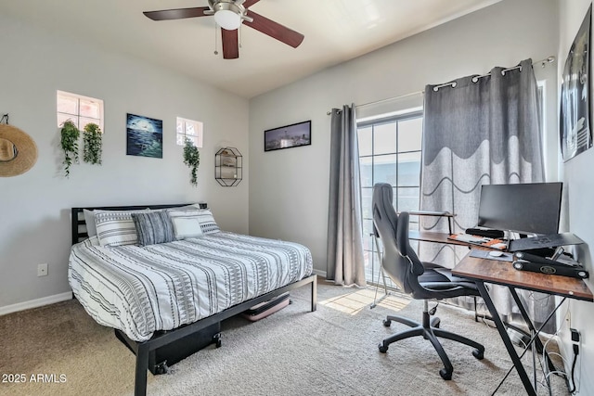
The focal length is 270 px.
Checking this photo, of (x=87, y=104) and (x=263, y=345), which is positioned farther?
(x=87, y=104)

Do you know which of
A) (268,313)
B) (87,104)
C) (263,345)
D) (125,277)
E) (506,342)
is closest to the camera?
(506,342)

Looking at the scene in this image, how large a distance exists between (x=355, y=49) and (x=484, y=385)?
3.24 m

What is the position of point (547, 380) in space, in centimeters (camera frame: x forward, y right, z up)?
(157, 148, -108)

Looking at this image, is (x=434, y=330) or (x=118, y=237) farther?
(x=118, y=237)

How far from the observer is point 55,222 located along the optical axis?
9.09 ft

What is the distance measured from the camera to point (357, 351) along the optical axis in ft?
6.31

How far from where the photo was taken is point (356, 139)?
128 inches

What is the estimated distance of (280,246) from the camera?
2.56 metres

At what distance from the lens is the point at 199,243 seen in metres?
2.75

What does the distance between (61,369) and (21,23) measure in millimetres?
3136

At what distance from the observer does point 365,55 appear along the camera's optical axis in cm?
322

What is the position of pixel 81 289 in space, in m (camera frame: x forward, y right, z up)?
(2.12, -1.72, -0.73)

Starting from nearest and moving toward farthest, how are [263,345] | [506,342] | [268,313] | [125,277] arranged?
[506,342] → [125,277] → [263,345] → [268,313]

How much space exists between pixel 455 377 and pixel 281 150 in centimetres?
332

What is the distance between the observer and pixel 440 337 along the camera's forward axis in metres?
1.92

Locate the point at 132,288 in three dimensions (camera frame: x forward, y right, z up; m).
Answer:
(1.52, -0.94, -0.52)

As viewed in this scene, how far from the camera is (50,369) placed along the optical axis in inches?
67.1

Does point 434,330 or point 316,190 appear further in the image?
point 316,190

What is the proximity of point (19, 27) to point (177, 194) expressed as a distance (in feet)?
7.26

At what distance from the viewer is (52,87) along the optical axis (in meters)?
2.74

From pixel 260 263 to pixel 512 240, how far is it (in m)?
1.76

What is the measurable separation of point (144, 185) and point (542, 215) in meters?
3.91
